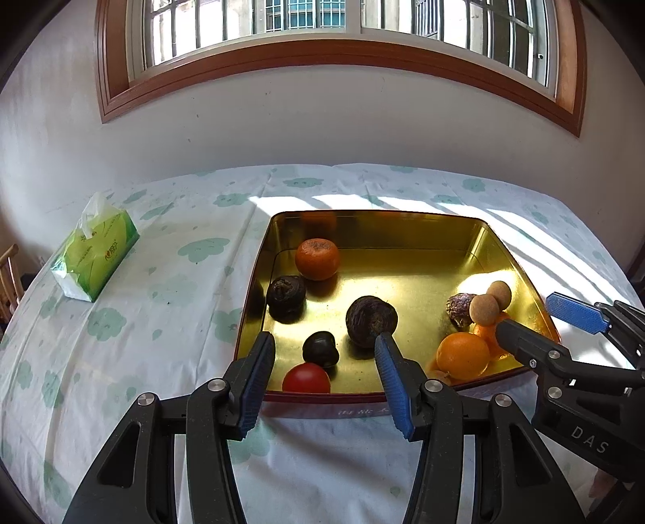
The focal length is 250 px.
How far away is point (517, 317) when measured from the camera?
18.1 centimetres

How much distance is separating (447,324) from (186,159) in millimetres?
713

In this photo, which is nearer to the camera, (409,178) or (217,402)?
(217,402)

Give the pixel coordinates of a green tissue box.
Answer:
(96, 258)

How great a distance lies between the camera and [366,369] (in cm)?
17.2

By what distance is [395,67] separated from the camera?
397mm

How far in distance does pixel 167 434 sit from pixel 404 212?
254 mm

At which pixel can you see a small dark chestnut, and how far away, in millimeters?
[320,348], 163 millimeters

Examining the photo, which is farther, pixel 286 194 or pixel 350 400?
pixel 286 194

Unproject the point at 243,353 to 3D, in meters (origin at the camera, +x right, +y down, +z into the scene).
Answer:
(-0.050, 0.050, 0.141)

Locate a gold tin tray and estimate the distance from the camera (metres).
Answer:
[403, 225], 0.248 metres

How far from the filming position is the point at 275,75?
1.406ft

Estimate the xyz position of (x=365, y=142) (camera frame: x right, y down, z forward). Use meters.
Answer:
(0.102, -0.316, 0.536)

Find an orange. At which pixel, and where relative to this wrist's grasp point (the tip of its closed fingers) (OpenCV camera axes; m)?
(317, 258), offset (-0.006, -0.048, 0.089)

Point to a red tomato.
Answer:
[306, 379]

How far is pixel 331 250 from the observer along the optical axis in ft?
0.736

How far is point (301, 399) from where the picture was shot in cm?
11.6

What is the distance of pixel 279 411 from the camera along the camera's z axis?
0.477 feet

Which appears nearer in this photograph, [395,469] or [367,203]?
[395,469]

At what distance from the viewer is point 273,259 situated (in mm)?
242

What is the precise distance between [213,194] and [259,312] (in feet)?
0.958

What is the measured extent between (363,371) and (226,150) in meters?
0.616
